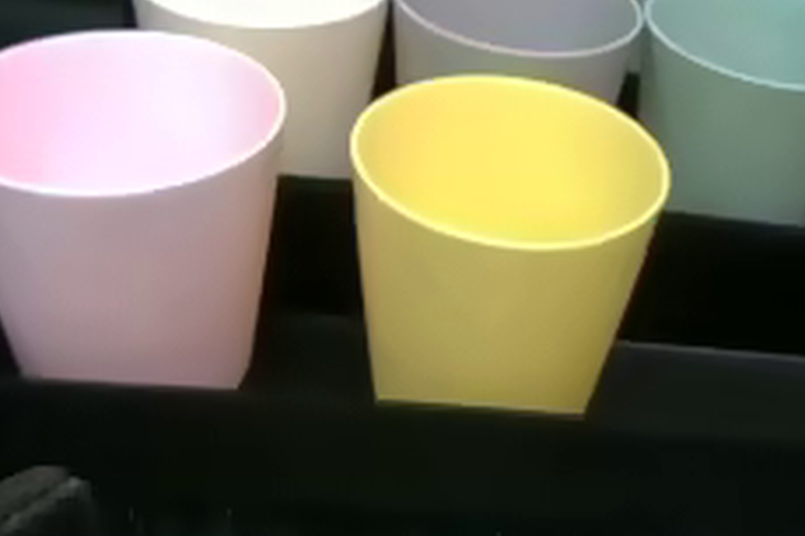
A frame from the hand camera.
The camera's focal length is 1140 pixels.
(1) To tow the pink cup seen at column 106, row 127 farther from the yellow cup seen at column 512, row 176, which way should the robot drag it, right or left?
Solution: left
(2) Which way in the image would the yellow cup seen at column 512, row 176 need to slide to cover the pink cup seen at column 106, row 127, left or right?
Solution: left
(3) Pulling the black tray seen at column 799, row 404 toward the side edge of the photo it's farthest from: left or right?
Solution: left
